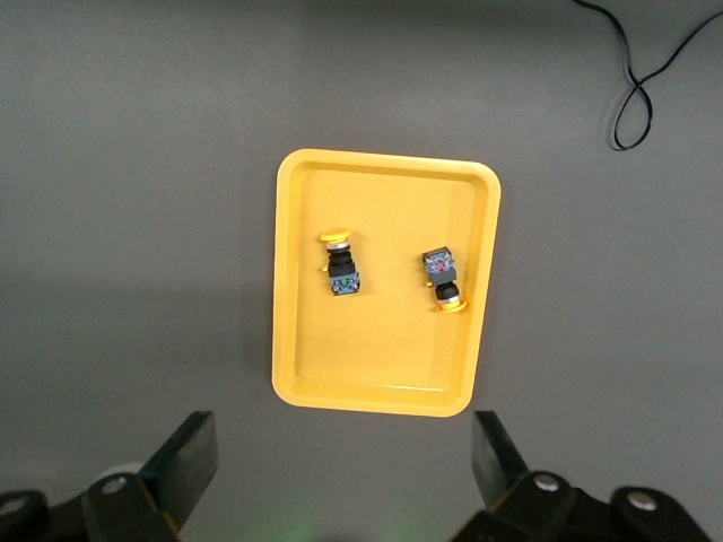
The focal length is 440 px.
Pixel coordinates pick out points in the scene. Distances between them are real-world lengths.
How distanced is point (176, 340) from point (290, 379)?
6.56 inches

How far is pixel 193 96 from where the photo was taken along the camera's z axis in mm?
526

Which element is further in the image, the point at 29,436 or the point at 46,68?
the point at 29,436

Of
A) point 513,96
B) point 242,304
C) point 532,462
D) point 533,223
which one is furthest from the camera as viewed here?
point 532,462

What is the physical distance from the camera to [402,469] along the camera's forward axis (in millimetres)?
633

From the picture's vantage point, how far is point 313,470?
63.8 cm

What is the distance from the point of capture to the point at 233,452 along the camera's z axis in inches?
24.98

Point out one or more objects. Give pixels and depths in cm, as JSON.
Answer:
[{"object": "yellow tray", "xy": [384, 351], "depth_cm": 59.2}]

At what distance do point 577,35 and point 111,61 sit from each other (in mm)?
550

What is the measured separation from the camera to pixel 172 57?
516 millimetres

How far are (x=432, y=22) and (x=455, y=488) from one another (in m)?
0.624

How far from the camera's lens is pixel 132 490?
0.103 meters

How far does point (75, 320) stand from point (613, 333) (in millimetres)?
730

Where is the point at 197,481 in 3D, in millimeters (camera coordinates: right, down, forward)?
(-52, 65, 135)

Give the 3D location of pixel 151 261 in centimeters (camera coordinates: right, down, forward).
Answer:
(-28.1, -1.5, 57.4)

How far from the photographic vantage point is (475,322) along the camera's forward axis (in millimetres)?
552

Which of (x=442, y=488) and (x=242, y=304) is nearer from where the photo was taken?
(x=242, y=304)

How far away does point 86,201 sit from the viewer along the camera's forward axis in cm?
55.8
